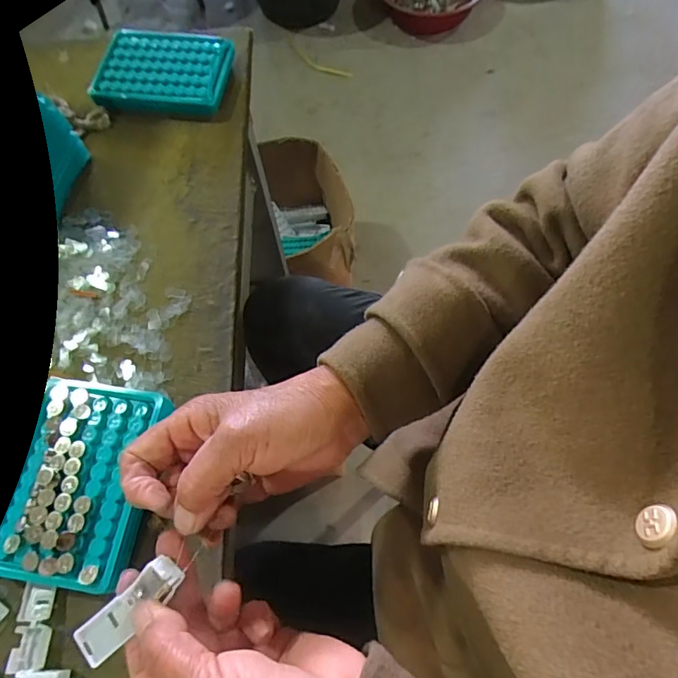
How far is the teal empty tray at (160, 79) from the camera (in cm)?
48.1
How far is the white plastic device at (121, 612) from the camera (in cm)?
23.0
